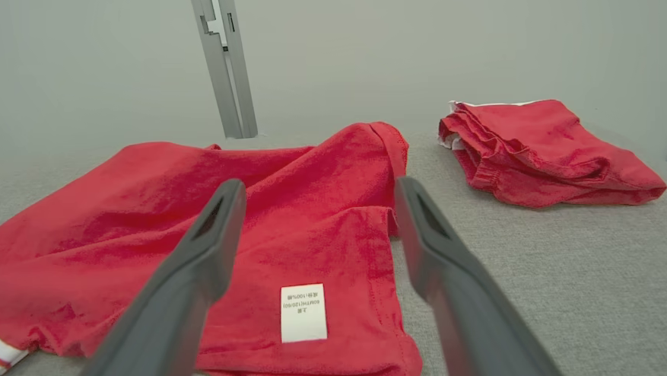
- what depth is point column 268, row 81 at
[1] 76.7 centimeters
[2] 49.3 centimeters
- [1]
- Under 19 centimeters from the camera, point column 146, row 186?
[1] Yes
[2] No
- [2]
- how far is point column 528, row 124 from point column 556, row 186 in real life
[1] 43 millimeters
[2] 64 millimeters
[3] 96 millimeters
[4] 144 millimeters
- [3]
